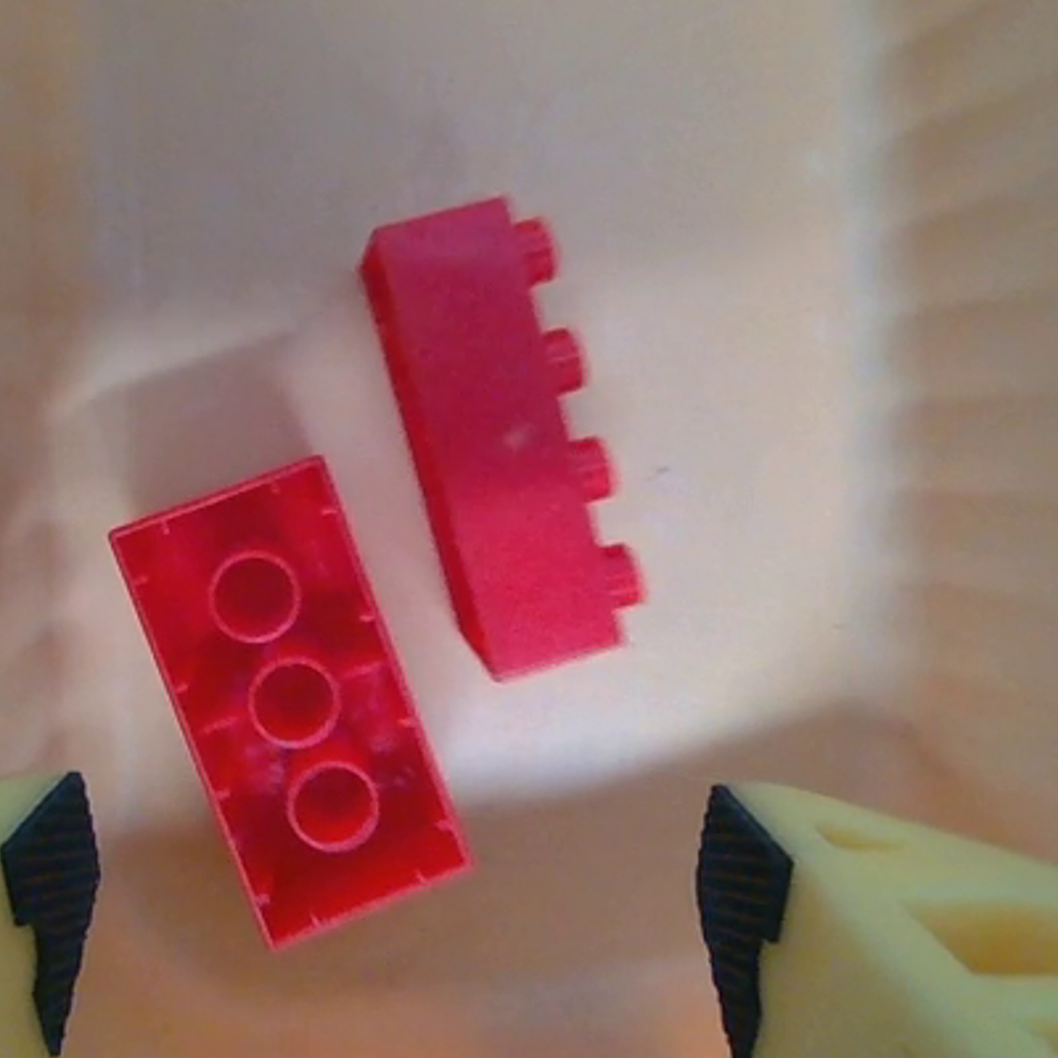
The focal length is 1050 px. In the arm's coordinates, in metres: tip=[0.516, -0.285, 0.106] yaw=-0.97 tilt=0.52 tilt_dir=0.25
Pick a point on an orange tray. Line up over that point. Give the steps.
Orange tray: at (226, 125)
Where the gripper would land: (323, 706)
Gap right in the image: about -0.014 m
Gap up in the image: about 0.088 m
Image right, in the arm's axes = (cos(yaw), sin(yaw)) = (cos(-0.97), sin(-0.97)) = (0.565, -0.825)
Image up, in the arm's axes = (-sin(yaw), cos(yaw)) = (0.825, 0.565)
Move = gap right * image right + gap up * image up = -0.014 * (0.565, -0.825) + 0.088 * (0.825, 0.565) = (0.065, 0.061) m
Target = tip + move = (0.516, -0.285) + (0.065, 0.061) = (0.581, -0.224) m
Distance to move = sqrt(0.065^2 + 0.061^2) = 0.089 m
Lined up to begin with (within 0.02 m)? 0.089 >= 0.02, so no
